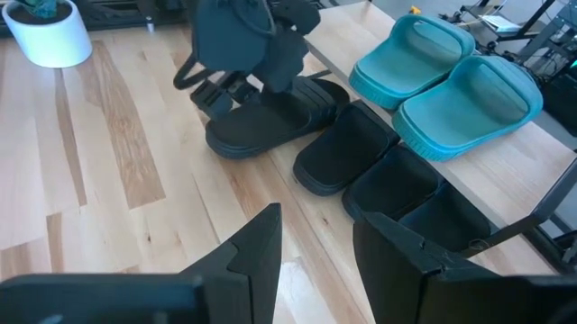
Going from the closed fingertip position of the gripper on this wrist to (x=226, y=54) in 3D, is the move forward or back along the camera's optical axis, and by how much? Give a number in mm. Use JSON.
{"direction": "forward", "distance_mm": 125}

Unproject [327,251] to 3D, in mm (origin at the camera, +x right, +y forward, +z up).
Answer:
(50, 394, -119)

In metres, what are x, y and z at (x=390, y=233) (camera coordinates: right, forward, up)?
(0.027, 0.079, -0.019)

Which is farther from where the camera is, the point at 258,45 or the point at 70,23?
the point at 70,23

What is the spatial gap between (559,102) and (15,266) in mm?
3147

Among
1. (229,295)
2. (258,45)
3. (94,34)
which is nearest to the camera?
(229,295)

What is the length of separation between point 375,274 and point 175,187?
1.214ft

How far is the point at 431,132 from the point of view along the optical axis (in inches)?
11.61

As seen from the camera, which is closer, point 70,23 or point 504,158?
point 504,158

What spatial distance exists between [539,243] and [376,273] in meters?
0.533

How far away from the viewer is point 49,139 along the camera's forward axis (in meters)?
0.411

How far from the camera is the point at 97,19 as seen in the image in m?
0.556

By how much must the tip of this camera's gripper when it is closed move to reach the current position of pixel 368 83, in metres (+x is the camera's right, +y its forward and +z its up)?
(0.075, 0.213, 0.107)

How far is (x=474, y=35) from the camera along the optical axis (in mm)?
2752

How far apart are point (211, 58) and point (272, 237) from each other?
0.191 m

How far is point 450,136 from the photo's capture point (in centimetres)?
30.3

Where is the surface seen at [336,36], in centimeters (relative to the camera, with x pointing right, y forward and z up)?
(6.8, 43.0, 18.7)

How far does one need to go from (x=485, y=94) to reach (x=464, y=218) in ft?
0.580

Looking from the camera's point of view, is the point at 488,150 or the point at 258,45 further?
the point at 488,150

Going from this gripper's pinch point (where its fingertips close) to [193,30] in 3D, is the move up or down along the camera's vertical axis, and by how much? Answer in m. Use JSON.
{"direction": "up", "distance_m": 0.118}

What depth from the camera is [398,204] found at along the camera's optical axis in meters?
0.420

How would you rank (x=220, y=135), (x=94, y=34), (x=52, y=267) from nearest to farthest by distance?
(x=52, y=267), (x=220, y=135), (x=94, y=34)

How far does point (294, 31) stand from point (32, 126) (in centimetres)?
40.4

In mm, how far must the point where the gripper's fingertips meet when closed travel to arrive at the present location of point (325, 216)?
322

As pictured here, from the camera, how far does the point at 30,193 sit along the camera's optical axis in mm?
364

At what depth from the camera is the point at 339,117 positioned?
0.499 meters

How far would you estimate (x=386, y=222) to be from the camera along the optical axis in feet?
0.286
